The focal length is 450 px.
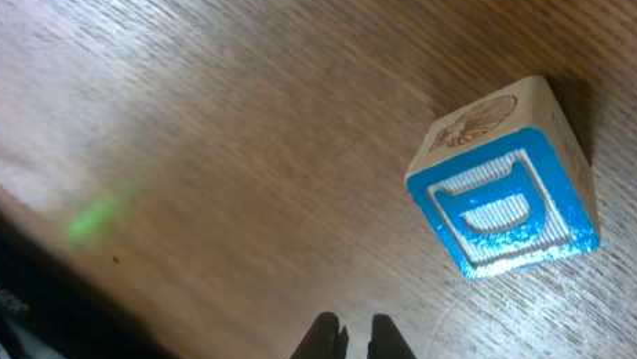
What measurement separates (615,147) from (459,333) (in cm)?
8.2

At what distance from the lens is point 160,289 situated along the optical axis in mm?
216

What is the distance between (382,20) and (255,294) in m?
0.12

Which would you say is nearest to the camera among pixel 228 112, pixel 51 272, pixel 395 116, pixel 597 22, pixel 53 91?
pixel 597 22

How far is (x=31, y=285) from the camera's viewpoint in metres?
0.24

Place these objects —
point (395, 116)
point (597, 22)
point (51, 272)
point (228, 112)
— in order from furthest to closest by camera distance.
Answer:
1. point (51, 272)
2. point (228, 112)
3. point (395, 116)
4. point (597, 22)

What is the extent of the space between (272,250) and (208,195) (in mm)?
31

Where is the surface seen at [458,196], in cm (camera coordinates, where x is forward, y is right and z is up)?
(9.2, 2.9, -0.4)

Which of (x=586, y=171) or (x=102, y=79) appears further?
(x=102, y=79)

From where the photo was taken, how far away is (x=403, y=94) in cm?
11.6

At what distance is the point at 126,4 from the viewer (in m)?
0.14

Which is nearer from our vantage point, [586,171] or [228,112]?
[586,171]

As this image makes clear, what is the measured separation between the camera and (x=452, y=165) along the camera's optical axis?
0.294 ft

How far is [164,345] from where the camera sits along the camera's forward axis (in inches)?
9.58

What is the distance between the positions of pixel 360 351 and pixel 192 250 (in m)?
0.08

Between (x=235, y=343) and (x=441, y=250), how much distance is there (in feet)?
0.40

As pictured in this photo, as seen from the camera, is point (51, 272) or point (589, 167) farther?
point (51, 272)

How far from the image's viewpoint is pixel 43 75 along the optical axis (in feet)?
0.57

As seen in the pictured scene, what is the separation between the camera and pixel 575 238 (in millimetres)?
85

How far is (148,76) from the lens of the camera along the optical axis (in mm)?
151

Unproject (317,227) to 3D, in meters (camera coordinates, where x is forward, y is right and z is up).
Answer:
(0.154, 0.000, -0.016)

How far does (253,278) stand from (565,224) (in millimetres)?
127

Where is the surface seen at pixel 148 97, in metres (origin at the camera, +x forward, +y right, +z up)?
(0.156, -0.057, 0.028)
